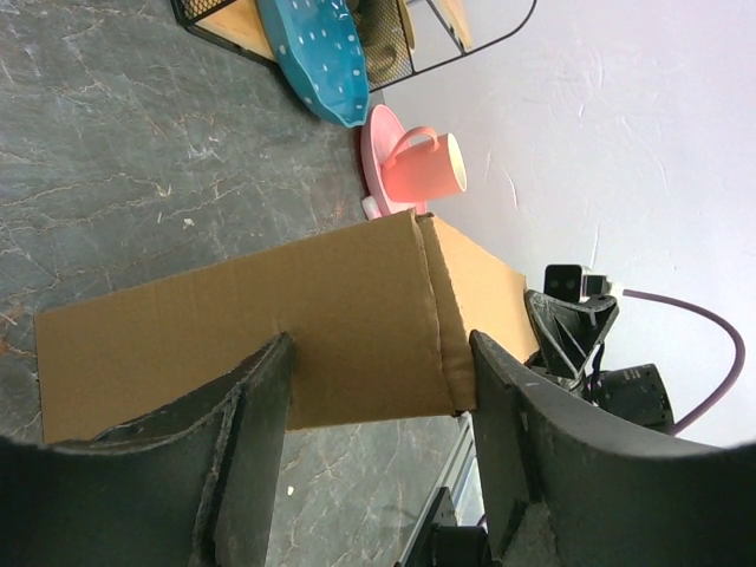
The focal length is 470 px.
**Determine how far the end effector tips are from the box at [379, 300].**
approximately 1.7cm

